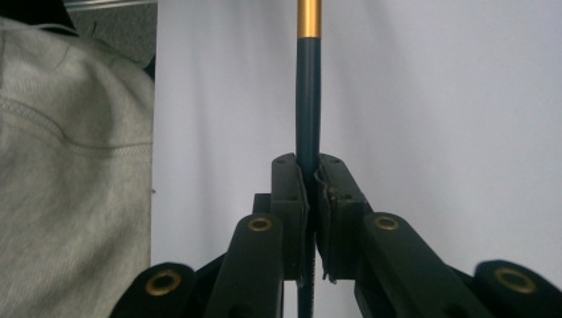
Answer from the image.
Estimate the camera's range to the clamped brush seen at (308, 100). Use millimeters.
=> It's about 85 millimeters away.
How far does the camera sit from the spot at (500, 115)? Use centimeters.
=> About 22.7 centimeters from the camera.
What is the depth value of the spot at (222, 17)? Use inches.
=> 10.5 inches.
